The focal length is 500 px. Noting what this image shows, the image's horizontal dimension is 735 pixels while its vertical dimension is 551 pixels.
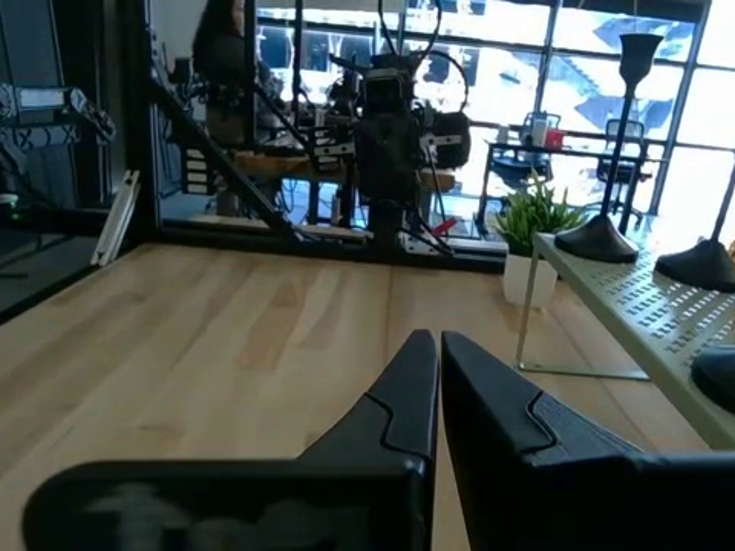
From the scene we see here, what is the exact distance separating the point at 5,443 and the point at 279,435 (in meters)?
0.18

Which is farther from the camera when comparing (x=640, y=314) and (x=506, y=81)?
(x=506, y=81)

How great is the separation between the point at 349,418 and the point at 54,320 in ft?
1.81

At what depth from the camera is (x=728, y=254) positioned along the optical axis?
361mm

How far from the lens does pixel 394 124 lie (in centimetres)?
56.5

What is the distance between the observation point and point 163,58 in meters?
0.72

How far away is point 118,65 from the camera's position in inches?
27.38

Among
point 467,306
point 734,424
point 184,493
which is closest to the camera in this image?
point 184,493

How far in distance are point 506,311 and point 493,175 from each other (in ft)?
11.41

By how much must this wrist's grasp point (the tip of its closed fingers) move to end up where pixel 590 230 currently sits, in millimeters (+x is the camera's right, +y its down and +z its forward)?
(170, -56, 300)

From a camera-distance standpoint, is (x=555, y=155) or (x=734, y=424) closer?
(x=734, y=424)

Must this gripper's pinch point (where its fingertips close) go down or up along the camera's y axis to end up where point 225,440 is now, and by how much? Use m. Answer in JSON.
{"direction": "down", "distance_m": 0.101}

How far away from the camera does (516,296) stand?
0.63 m

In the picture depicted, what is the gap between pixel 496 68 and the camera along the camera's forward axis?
3.52m

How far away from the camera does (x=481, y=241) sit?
83.4 centimetres

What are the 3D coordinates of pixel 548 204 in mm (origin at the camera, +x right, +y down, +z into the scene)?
(224, -88, 602)

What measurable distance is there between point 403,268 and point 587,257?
1.275 feet

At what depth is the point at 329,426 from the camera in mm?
390

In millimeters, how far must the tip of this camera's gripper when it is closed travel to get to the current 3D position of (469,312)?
520

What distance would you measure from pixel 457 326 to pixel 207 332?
27.1 cm

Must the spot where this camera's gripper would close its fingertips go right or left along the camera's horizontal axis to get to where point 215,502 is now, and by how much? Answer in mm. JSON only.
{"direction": "left", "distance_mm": 28}

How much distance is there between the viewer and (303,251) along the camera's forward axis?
77.2 centimetres

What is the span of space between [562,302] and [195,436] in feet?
1.65

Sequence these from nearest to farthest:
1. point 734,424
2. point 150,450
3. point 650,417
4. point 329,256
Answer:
point 734,424 < point 150,450 < point 650,417 < point 329,256

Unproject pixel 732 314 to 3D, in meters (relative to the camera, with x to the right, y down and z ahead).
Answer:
(0.228, 0.024, 0.295)

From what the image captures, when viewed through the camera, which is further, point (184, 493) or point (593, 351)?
point (593, 351)

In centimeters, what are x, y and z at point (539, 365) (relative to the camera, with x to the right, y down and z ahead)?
(17.5, 9.1, 49.7)
